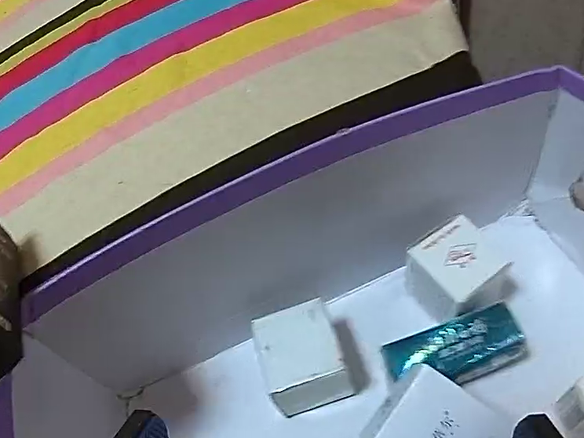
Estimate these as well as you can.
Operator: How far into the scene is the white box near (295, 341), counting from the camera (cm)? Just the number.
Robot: 24.4
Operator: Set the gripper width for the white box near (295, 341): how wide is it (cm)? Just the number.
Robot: 4.1
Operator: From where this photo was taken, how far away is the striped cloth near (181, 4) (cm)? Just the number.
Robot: 33.8
